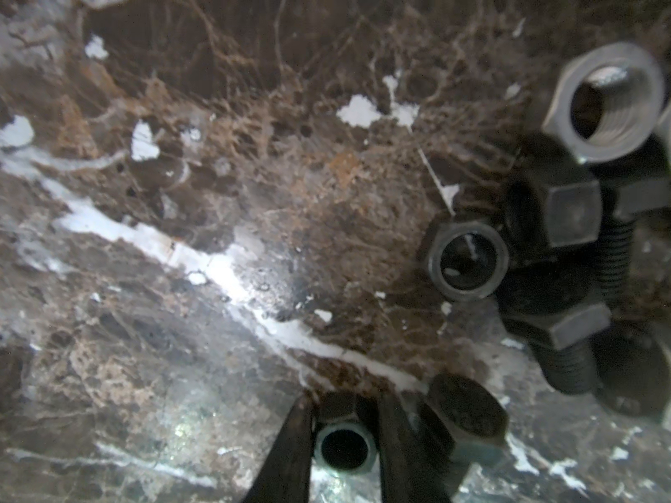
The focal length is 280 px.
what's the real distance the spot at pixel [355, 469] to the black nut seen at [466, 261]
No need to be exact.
7cm
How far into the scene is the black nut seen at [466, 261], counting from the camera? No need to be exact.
8cm
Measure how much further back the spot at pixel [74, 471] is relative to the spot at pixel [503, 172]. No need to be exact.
4cm
